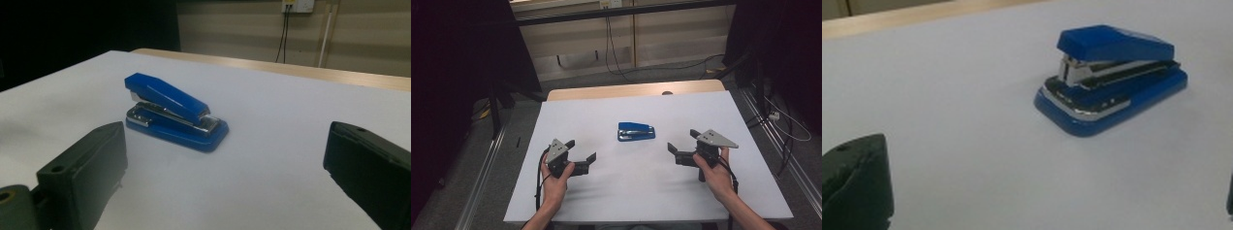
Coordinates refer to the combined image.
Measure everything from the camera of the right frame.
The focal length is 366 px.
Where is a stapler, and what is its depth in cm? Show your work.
Position in the image: (1113, 78)
Edge pixels: (1035, 104), (1163, 40)
Size in pixels = √((1163 - 1035)² + (104 - 40)²) = 143 px
Real size ≈ 10.9 cm
Distance = focal length × real size / size in pixels = 366 × 10.9 / 143 = 27.9 cm
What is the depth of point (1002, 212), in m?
0.193
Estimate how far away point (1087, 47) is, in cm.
22.6
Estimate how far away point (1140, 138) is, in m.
0.251
